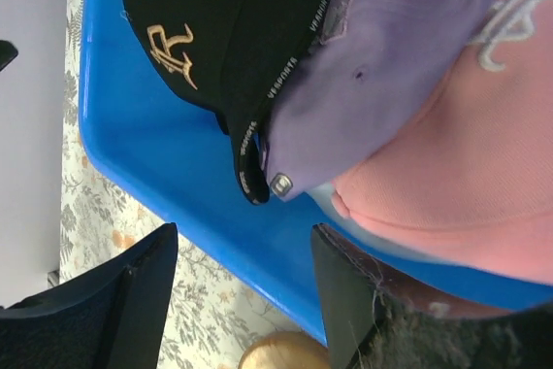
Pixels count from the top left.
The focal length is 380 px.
> In the camera image, which way does the gripper travel when it goes straight from the black cap near (224,16) over to the pink hat near (457,189): left or right?
[1] right
[2] left
1
> Which side edge, right or left, could the pink hat near (457,189) reach with the shorter sideways trip?
[1] left
[2] right
2
> If the goal is to get the blue bin near (155,144) nearer the photo's vertical midline, should I tap its right or left side?
[1] left
[2] right
1
